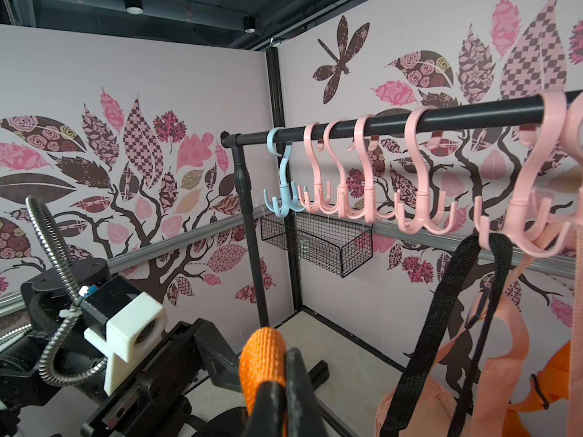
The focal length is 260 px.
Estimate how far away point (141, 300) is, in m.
0.187
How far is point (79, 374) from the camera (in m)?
0.236
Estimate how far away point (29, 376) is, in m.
0.249
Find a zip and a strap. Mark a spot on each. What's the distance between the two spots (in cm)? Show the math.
Zip: at (438, 396), depth ≈ 42.2 cm
Strap: at (502, 247), depth ≈ 21.1 cm
Gap across the image ≈ 26.1 cm
Depth gap = 42.2 − 21.1 = 21.1 cm
Straight-line distance = √(gap across the image² + depth gap²) = √(26.1² + 21.1²) = 33.6 cm
